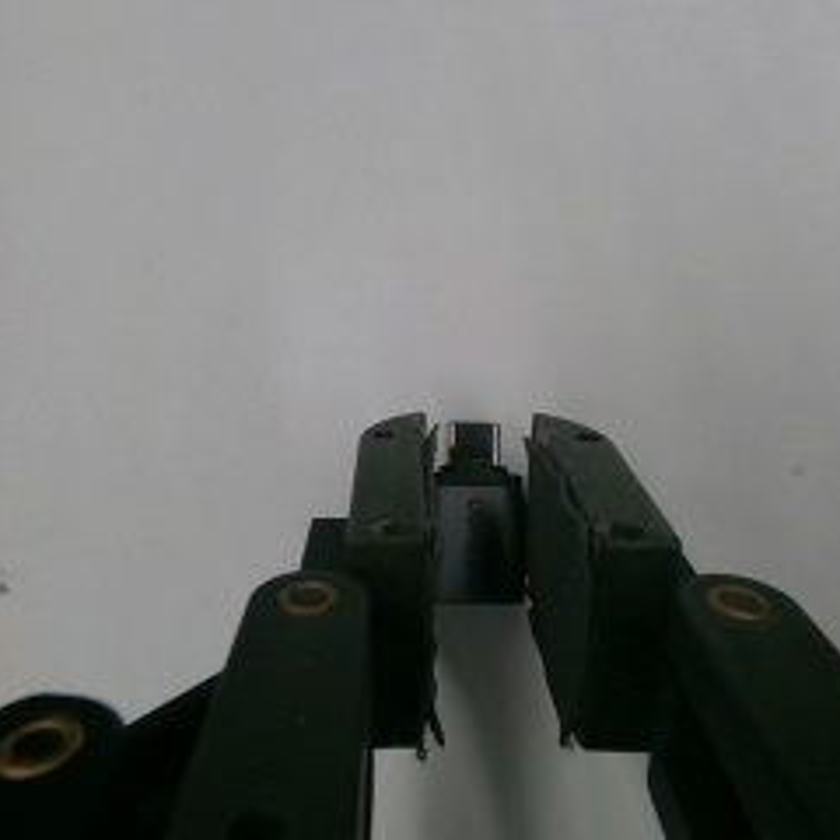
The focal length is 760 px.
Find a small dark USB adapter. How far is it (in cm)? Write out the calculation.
Pixel: (477, 488)
Edge pixels: (479, 425), (479, 600)
Size in the image = 600 - 425 = 175 px
Real size ≈ 2.1 cm
Depth = focal length × real size / size in the image = 760 × 2.1 / 175 = 9.1 cm
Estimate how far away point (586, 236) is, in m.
0.135
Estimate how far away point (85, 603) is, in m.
0.123
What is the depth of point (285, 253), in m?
0.139
